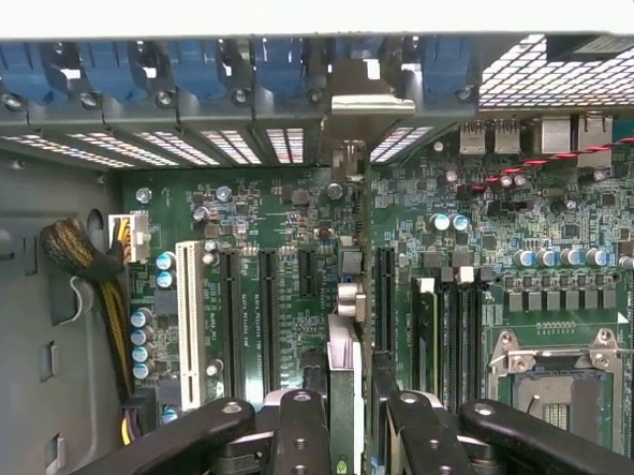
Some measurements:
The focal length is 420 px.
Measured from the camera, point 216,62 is 10.1 cm away.
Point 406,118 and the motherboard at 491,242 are 13.3 cm apart.
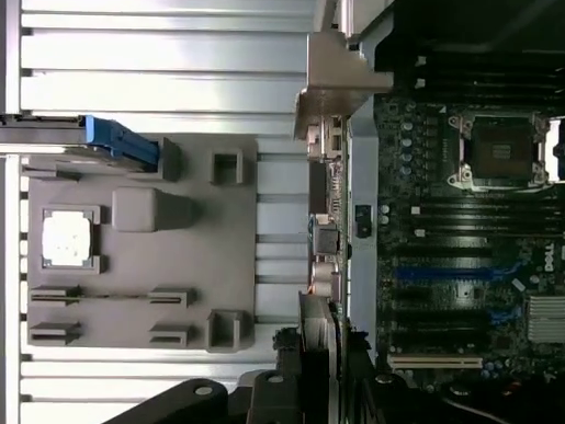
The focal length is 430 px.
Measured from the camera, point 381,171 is 40.2 cm away.
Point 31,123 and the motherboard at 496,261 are 39.4 cm apart.
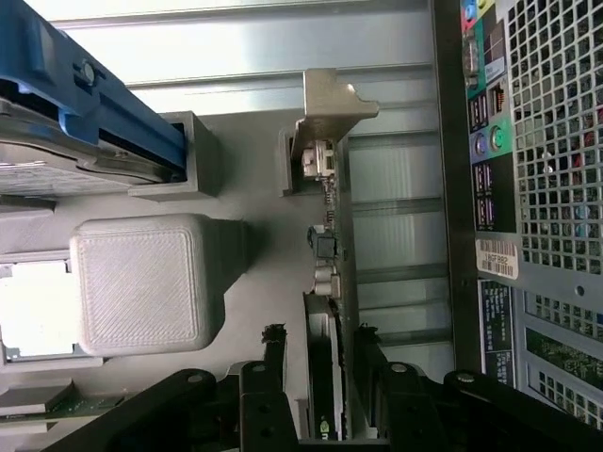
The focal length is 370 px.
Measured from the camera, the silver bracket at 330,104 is 9.4 cm away.
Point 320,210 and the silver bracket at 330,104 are 12.4 cm apart.
